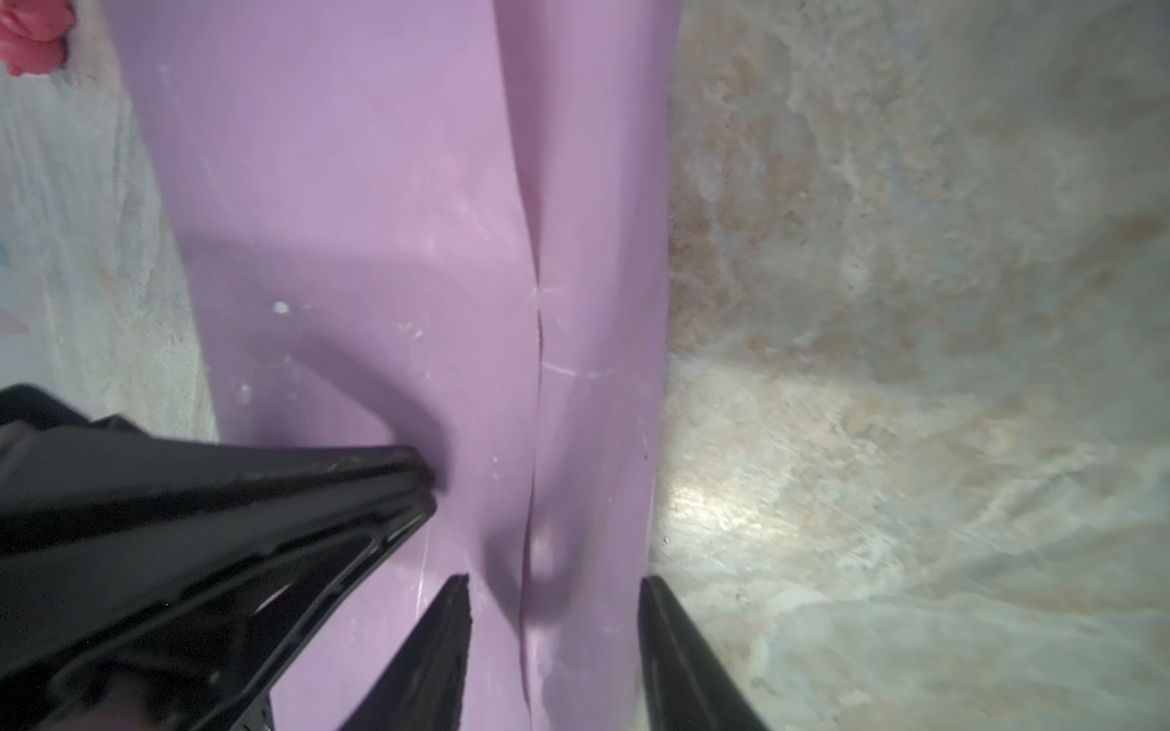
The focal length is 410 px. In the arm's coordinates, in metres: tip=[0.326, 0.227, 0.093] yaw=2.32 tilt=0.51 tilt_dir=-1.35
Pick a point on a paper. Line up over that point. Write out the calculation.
Paper: pixel (354, 221)
Spot straight below the gripper: (637, 459)
Error right in the picture ≈ -0.035 m
Error up in the picture ≈ 0.078 m
Picture right, in the arm's axes = (cos(yaw), sin(yaw)) = (cos(2.32), sin(2.32)) = (-0.681, 0.732)
Picture up, in the arm's axes = (-sin(yaw), cos(yaw)) = (-0.732, -0.681)
Move = error right · picture right + error up · picture up = -0.035 · (-0.681, 0.732) + 0.078 · (-0.732, -0.681) = (-0.033, -0.079) m
Goal = tip + move = (0.326, 0.227) + (-0.033, -0.079) = (0.293, 0.148) m
Length of the move = √((-0.033)² + (-0.079)²) = 0.086 m
Lined up already (within 0.02 m)? 0.086 ≥ 0.02, so no
